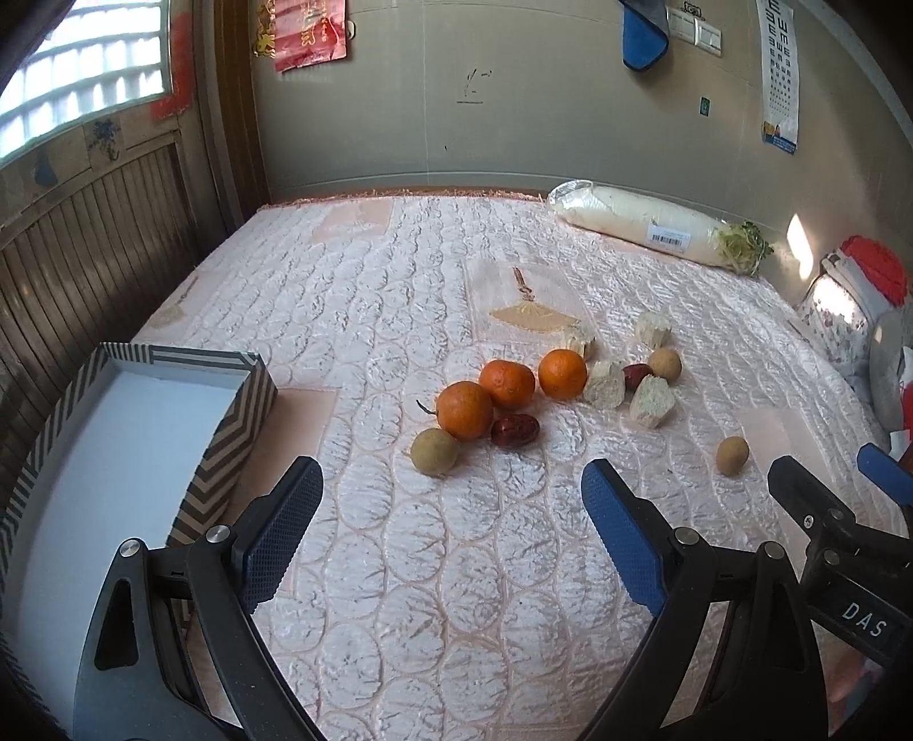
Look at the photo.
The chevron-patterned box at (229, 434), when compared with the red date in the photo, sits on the left.
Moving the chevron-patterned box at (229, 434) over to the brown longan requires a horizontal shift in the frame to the right.
